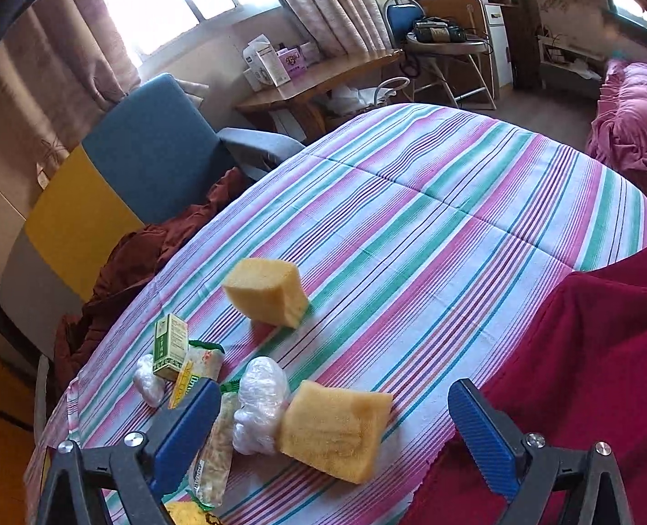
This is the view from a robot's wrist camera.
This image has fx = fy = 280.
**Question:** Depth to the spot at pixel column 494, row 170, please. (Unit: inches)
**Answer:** 10.8 inches

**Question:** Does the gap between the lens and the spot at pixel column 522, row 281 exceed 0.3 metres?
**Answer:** Nope

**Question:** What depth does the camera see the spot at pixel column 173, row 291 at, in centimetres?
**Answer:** 36.6 centimetres

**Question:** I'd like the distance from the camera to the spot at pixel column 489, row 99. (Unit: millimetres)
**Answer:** 1283 millimetres

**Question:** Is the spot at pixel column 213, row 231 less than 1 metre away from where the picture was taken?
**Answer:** Yep

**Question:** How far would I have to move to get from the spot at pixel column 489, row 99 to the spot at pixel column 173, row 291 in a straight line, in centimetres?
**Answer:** 185.9 centimetres

